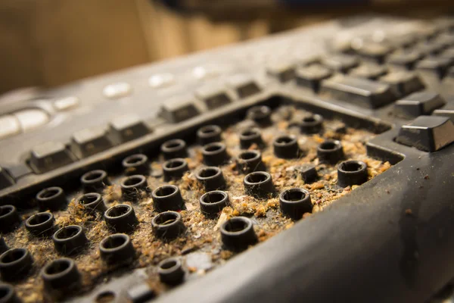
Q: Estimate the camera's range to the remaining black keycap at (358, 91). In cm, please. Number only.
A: 27
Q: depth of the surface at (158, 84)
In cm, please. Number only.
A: 32
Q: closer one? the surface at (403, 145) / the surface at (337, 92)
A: surface at (403, 145)
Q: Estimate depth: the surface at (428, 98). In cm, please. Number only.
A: 25
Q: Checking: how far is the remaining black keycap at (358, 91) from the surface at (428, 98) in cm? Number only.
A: 3
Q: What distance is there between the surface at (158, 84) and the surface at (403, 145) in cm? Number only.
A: 14
